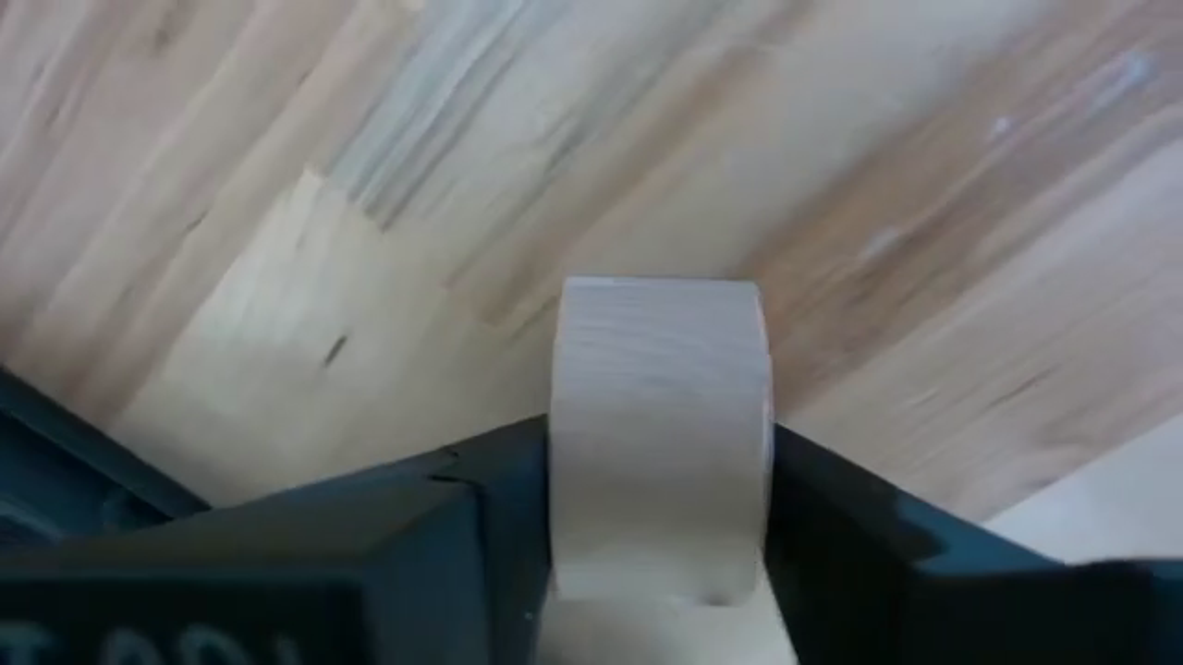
[request] Please estimate the real-world length of the small pale natural wood block at <662, 375>, taking its longest visible dimension. Give it in m.
[reply] 0.050
[request] Edge to edge, how wide is the small pale natural wood block at <662, 375>? Give it in m.
[reply] 0.031
[request] What depth would a depth sensor at the camera report for the small pale natural wood block at <662, 375>? Give it in m.
[reply] 0.086
